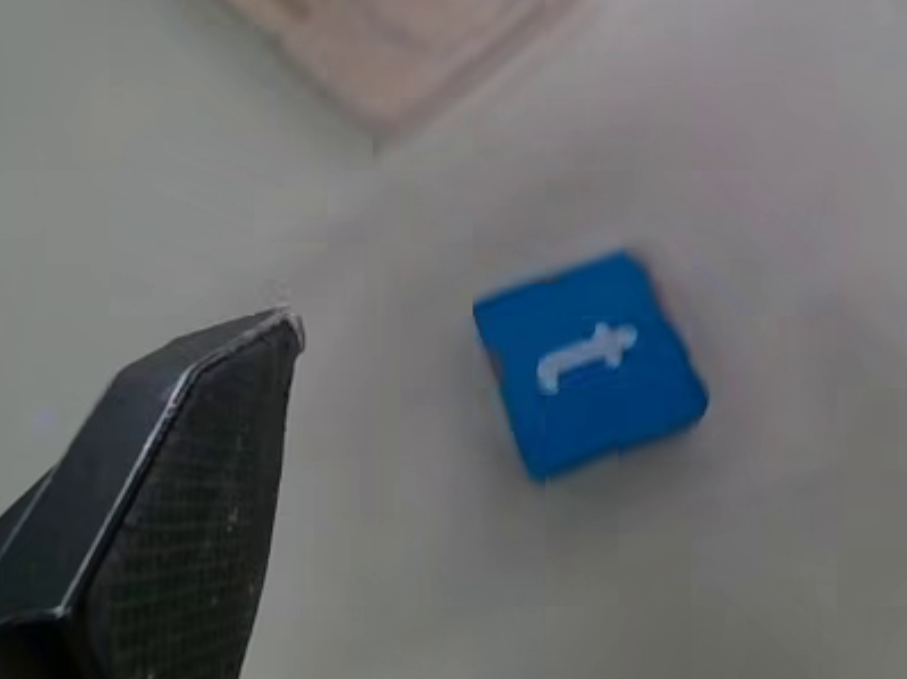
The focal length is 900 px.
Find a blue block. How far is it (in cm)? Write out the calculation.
Position in the image: (594, 364)
Endpoints: (503, 393), (674, 331)
Apparent size = √((674 − 503)² + (393 − 331)²) = 182 px
Real size ≈ 2.8 cm
Distance from the camera = focal length × real size / apparent size = 900 × 2.8 / 182 = 13.8 cm
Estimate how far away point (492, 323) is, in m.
0.142
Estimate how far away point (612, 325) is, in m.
0.140
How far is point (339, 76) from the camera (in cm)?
17.4
